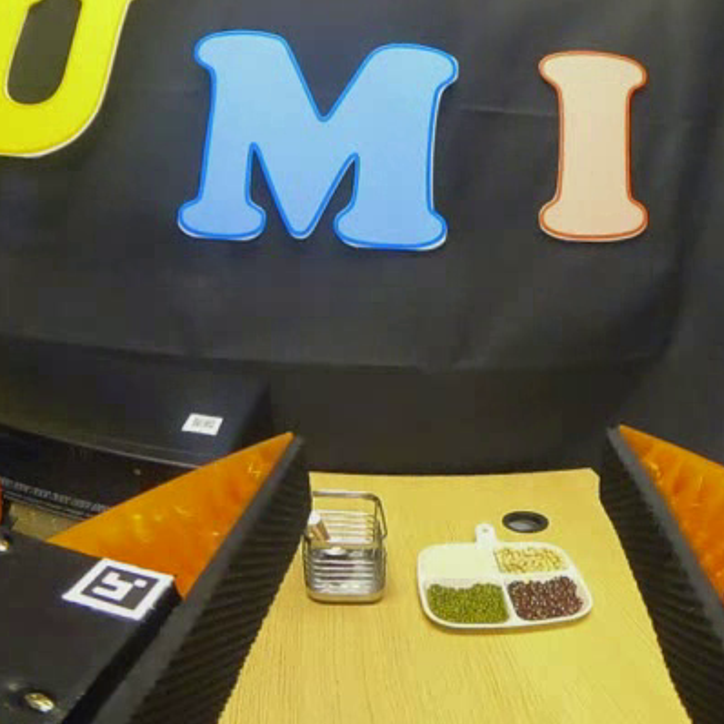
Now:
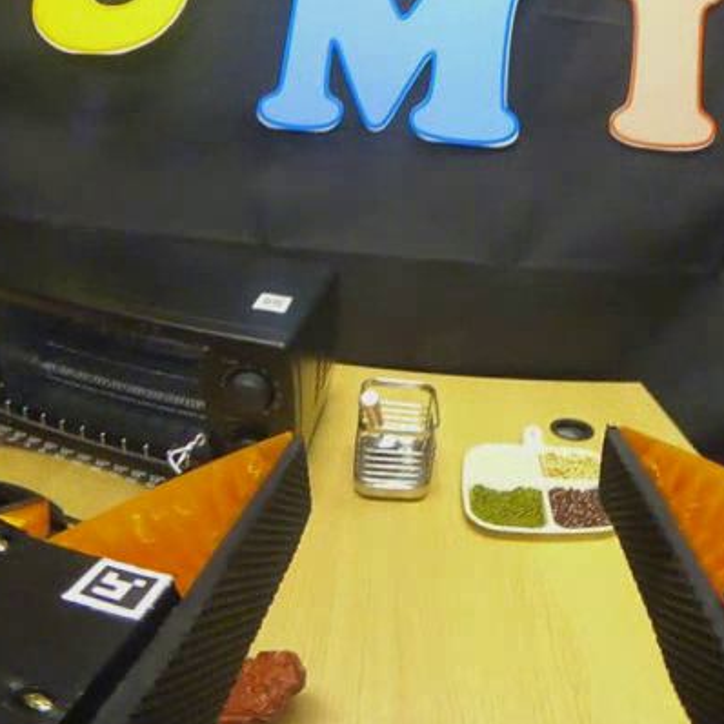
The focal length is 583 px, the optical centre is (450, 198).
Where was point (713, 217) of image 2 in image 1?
[652, 301]
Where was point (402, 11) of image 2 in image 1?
[323, 112]
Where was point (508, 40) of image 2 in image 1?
[432, 139]
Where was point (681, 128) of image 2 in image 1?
[612, 217]
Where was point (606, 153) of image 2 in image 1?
[537, 248]
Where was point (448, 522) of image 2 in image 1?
[408, 622]
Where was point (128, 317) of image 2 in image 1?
[60, 448]
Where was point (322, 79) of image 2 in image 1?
[244, 185]
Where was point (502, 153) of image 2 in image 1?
[431, 255]
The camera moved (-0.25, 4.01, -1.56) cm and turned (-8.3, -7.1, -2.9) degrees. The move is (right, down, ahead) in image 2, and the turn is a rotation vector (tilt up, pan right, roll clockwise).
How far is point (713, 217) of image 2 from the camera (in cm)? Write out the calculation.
Same point in image 1: (652, 301)
Lens distortion: too large to triangulate
Estimated depth ~ 75.4 cm
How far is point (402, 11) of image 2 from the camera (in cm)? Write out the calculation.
Same point in image 1: (323, 112)
Lens distortion: too large to triangulate
Estimated depth ~ 72.0 cm
